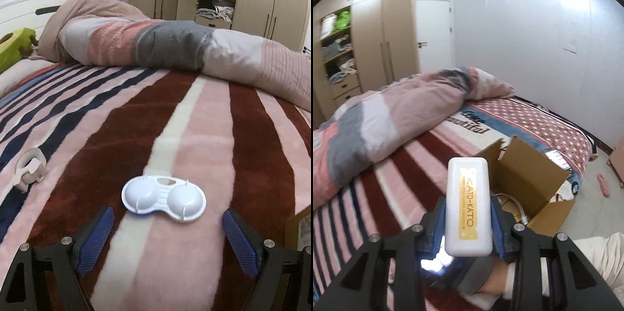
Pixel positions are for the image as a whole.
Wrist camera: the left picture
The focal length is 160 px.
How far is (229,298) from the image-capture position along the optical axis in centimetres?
6.6

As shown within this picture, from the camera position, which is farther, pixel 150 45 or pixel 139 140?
pixel 150 45

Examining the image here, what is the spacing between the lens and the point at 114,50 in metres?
0.373

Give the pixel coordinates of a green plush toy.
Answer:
[6,52]

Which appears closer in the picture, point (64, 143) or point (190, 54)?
point (64, 143)

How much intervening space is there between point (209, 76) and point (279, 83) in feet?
0.649

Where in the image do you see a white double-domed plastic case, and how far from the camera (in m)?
[164, 198], 0.113 m

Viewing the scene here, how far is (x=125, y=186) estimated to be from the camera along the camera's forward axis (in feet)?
0.400

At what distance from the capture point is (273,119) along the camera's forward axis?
221 millimetres

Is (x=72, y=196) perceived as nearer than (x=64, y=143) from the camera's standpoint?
Yes

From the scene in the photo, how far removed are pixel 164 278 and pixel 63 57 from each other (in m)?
0.746

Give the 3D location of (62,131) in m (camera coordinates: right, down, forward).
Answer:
(-0.121, -0.033, 0.184)

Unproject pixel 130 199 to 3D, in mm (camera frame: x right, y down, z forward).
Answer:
(-19, 31, 112)

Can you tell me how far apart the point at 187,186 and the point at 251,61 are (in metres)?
0.373

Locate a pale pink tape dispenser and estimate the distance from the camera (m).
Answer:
[30,168], 0.127 m

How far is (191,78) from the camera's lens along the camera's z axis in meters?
0.343

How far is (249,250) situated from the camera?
60 millimetres

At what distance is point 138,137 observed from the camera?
0.170 metres

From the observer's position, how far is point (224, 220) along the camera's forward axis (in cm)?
9.9

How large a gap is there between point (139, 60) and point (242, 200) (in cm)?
42.1
